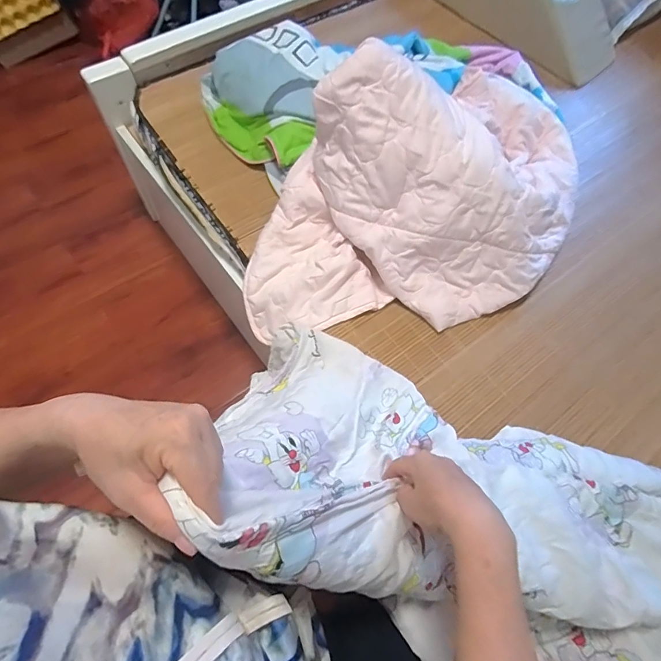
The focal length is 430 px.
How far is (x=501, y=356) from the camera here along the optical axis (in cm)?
80.0

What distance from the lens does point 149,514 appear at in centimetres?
27.6

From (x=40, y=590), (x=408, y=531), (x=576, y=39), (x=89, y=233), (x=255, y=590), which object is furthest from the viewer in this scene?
(x=89, y=233)

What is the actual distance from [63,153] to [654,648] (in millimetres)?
1894

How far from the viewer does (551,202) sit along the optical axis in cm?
82.7

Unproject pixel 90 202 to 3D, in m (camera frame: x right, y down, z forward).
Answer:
(-0.769, -0.412, 1.376)

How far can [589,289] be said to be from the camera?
2.890 feet

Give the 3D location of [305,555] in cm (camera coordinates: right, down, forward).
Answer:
(-2.0, 17.8, 33.9)

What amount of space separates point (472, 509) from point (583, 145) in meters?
1.05

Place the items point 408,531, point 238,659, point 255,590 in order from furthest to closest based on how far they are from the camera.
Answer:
point 408,531 > point 255,590 > point 238,659

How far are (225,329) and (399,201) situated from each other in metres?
0.67

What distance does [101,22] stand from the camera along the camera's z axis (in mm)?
1562

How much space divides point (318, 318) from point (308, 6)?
0.92 m

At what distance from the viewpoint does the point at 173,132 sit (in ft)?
3.14

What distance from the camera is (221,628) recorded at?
0.973ft

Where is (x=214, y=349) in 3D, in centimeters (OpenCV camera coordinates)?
(-33.1, 5.5, 122.3)

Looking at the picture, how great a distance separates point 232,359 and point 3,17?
4.948 ft

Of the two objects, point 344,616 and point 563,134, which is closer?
point 344,616

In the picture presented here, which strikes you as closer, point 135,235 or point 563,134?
point 563,134

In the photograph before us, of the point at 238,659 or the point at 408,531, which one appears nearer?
the point at 238,659

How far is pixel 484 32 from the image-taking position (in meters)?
1.22

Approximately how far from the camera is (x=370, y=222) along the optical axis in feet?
2.54

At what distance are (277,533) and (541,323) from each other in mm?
709
